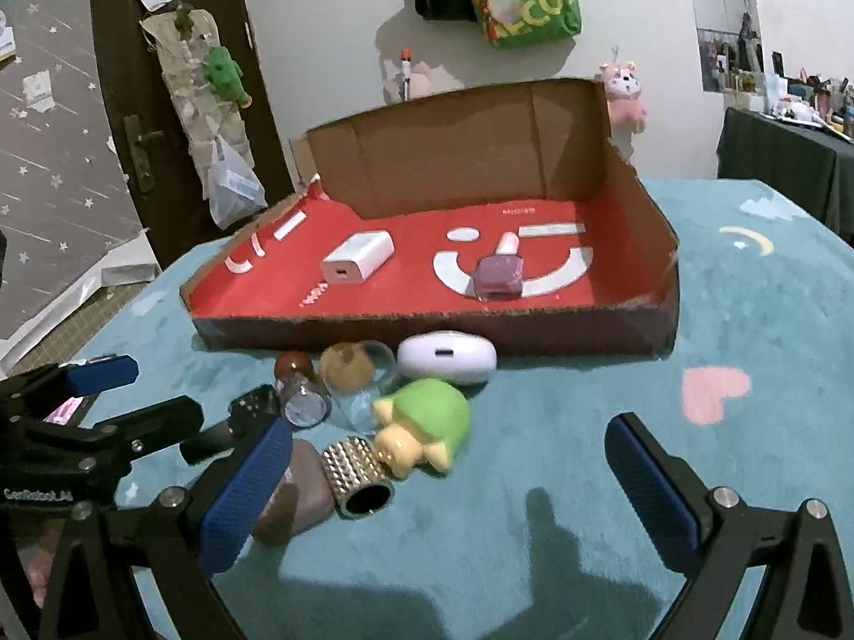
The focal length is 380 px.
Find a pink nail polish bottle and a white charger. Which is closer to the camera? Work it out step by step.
Pink nail polish bottle: pixel (498, 274), depth ~ 26.0 cm
White charger: pixel (358, 255), depth ~ 31.9 cm
Compare the depths: 26.0 < 31.9
Closer: pink nail polish bottle
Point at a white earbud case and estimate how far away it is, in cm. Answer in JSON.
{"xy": [446, 355], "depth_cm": 17.7}
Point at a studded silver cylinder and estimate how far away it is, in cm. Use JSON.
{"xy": [358, 475], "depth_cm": 14.4}
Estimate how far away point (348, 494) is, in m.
0.140
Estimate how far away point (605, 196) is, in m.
0.354
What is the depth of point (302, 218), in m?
0.421
